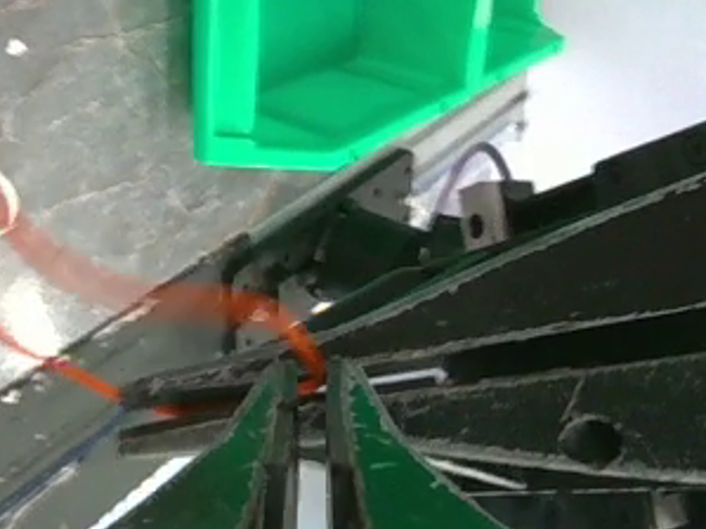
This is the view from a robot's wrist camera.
<question>Looking at this photo, is the point at 421,520 or the point at 15,412 farther from where the picture was taken?</question>
<answer>point at 15,412</answer>
<question>Give me the range from the camera to the point at 693,38. (Unit: cm) Digits only.</question>
<answer>72.6</answer>
<question>What distance is there between the point at 622,461 and the point at 114,386? (Unit: cm) Digits only.</question>
<answer>37.5</answer>
<question>What distance separates the point at 622,461 from the camera? (Unit: cm) Digits only.</question>
<answer>14.7</answer>
<question>i need the depth for the point at 114,386
(Unit: cm) Digits only.</question>
<answer>48.1</answer>
